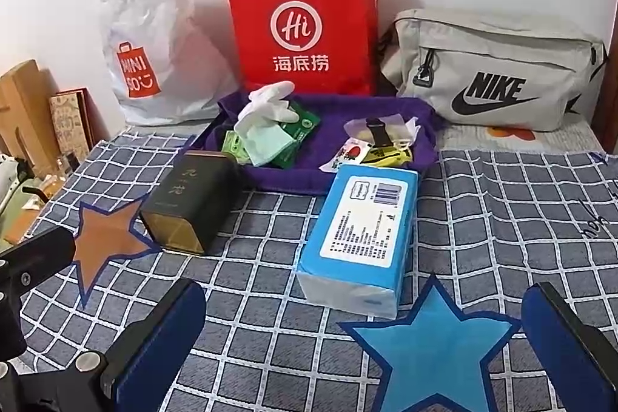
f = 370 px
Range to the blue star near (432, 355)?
Approx. 296 millimetres.
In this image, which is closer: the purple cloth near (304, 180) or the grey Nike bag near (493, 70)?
The purple cloth.
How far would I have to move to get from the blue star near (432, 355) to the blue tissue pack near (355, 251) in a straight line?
Approx. 117 millimetres.
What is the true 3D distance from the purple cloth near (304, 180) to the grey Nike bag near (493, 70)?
Approx. 331 millimetres.
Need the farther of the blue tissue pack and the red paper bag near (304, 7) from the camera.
The red paper bag.
